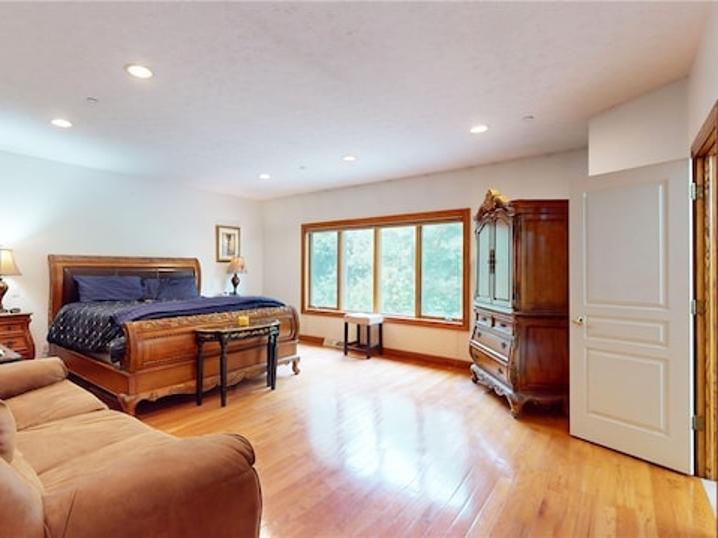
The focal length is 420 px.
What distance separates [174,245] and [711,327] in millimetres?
5588

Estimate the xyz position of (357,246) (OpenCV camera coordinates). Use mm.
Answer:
(-53, -333, 6247)

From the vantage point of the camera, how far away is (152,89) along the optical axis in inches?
106

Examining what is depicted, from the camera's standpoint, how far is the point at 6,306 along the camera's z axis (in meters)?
4.06

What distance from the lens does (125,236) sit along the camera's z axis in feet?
16.8

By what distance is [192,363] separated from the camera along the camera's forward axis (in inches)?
142

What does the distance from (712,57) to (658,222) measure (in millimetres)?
923

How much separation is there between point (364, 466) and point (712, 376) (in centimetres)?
206

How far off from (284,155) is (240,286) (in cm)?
303

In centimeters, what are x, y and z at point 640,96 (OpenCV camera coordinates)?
(191, -118, 311)

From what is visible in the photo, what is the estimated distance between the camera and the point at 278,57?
2369mm

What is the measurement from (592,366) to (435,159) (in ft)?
8.59

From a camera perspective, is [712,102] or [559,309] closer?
[712,102]

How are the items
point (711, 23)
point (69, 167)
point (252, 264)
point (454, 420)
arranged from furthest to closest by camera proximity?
point (252, 264) > point (69, 167) > point (454, 420) > point (711, 23)

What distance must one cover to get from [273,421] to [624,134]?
3343 mm

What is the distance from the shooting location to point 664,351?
2718 mm

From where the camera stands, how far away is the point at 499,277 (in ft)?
12.9

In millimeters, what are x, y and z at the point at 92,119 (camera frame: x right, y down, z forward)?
(-2157, -1210, 3169)

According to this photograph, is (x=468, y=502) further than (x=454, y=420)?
No

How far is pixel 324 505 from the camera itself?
211 centimetres

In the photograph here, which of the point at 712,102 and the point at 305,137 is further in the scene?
the point at 305,137

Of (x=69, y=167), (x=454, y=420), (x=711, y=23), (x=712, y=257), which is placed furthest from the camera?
(x=69, y=167)

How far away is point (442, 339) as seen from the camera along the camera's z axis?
5342 mm
